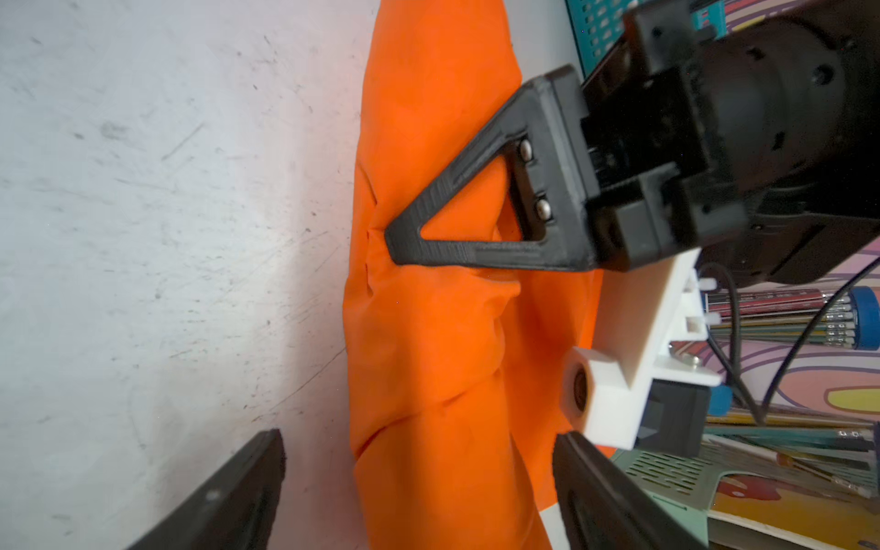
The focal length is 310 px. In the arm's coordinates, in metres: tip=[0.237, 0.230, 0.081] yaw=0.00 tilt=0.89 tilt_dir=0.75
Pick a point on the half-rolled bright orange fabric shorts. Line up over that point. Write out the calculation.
Half-rolled bright orange fabric shorts: pixel (429, 363)
Going straight down, the gripper lands at: (351, 409)
Offset right in the picture: about 0.014 m
Offset up in the picture: about 0.021 m
Picture right, in the arm's axes = (cos(yaw), sin(yaw)) = (cos(0.00), sin(0.00)) = (1.000, 0.000)
Picture up, in the arm's axes = (-sin(yaw), cos(yaw)) = (0.000, 1.000)
Move = offset right * picture right + offset up * picture up = 0.014 * (1.000, 0.000) + 0.021 * (0.000, 1.000) = (0.014, 0.021) m
Goal = tip + move = (0.237, 0.230) + (0.014, 0.021) = (0.251, 0.251) m
Length of the move = sqrt(0.014^2 + 0.021^2) = 0.025 m
Lined up to begin with (within 0.02 m)? 0.025 >= 0.02, so no
